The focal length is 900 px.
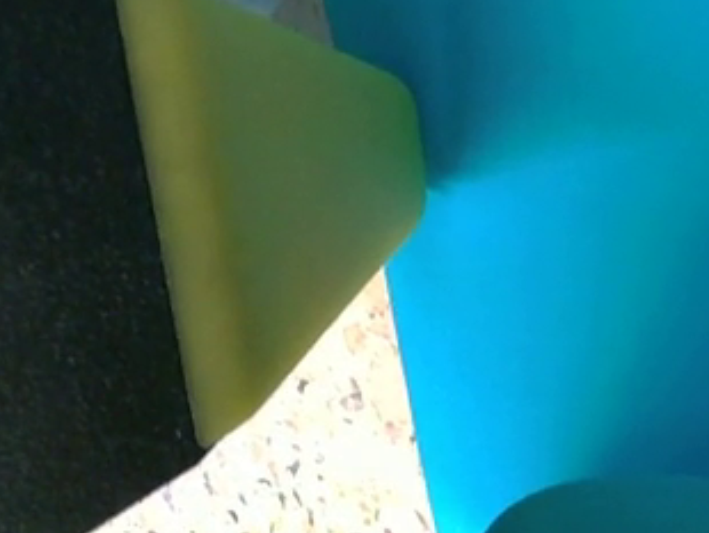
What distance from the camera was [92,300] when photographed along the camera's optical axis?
6.4cm

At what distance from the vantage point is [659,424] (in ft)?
0.279

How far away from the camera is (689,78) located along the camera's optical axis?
7.6 centimetres

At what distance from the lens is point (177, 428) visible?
0.068 m

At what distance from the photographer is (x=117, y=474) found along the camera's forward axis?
0.216 feet

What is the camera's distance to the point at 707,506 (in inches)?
3.15

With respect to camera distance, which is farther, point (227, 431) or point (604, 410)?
point (604, 410)

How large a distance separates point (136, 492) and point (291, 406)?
6.3cm

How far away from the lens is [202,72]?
0.065m

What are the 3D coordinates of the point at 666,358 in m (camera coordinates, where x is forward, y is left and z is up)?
(0.083, -0.030, -0.009)

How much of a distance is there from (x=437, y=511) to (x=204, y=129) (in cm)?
6.5

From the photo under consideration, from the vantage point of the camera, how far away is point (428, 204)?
102 mm

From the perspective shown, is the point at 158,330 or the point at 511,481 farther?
the point at 511,481

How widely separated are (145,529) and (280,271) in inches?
4.55

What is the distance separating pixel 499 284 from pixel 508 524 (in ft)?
0.086

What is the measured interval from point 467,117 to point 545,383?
0.030m

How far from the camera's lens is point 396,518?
118mm

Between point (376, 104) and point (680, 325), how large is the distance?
0.117 feet

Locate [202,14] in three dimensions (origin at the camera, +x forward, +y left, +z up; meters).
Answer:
(0.065, 0.010, 0.017)

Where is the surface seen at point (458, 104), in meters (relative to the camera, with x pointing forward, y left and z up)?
(0.096, -0.011, 0.017)

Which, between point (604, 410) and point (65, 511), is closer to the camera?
point (65, 511)
